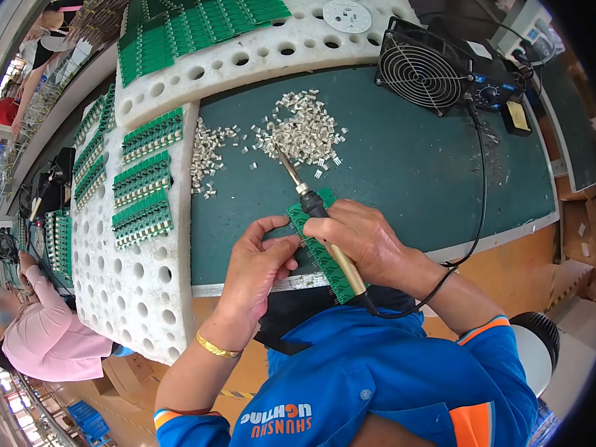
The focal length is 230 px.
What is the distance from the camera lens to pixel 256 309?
22.7 centimetres

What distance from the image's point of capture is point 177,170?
11.56 inches

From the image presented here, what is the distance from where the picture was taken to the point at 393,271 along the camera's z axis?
225 mm

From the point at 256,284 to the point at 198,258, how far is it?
0.486 feet

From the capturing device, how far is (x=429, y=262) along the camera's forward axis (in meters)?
0.244

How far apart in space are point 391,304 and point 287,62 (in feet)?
1.572

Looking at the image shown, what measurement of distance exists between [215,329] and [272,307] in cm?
28.4

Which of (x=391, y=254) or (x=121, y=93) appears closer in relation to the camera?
(x=391, y=254)

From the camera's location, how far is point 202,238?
31.8 cm

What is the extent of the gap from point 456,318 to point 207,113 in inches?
19.27

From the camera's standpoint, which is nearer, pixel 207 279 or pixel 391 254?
pixel 391 254

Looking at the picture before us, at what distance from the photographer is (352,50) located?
0.259 meters

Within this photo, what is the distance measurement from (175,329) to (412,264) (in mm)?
343

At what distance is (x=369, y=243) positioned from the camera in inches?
8.27

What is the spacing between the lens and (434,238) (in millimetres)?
281

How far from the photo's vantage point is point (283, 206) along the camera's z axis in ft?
1.012

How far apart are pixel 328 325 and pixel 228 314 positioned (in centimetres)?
23.0

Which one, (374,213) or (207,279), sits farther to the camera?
(207,279)

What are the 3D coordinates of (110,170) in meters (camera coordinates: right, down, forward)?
(-0.345, -0.104, 0.311)

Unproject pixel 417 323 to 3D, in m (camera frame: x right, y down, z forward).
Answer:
(0.258, 0.205, 0.402)

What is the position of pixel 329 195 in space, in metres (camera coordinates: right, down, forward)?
(0.042, -0.037, 0.297)
